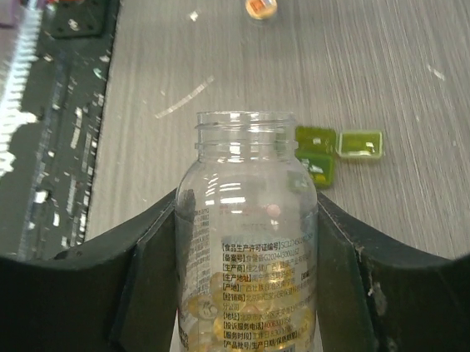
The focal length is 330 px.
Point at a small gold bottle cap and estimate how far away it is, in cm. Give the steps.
Pixel: (260, 4)
Edge pixels: (245, 5), (276, 5)
Apparent size = 276 - 245 = 31 px
Real size ~ 3.7 cm
Depth = focal length * real size / apparent size = 330 * 3.7 / 31 = 39.4 cm
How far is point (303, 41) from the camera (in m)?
0.382
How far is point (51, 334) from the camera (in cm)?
5.1
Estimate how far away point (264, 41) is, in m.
0.387
